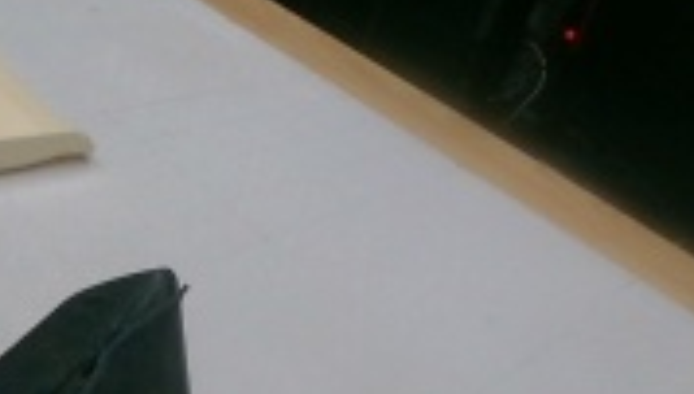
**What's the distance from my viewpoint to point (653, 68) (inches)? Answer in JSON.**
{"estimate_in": 73.4}

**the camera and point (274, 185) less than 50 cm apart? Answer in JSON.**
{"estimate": true}

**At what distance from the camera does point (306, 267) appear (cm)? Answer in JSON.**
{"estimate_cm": 37.1}

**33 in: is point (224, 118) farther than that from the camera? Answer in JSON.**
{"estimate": false}

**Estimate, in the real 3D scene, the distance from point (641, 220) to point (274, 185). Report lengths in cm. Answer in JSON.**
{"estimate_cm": 166.0}

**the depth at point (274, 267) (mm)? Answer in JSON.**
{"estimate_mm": 365}

